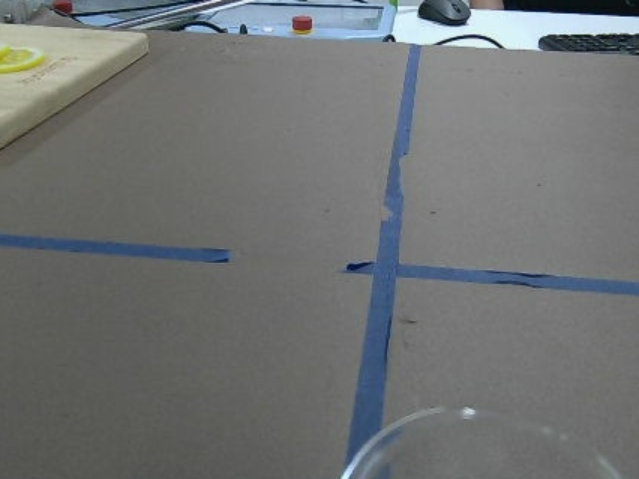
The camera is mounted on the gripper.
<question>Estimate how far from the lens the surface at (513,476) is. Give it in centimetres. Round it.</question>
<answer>21 centimetres</answer>
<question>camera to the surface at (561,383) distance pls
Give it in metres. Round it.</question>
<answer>0.25 metres</answer>
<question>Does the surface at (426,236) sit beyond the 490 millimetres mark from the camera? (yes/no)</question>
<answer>no</answer>
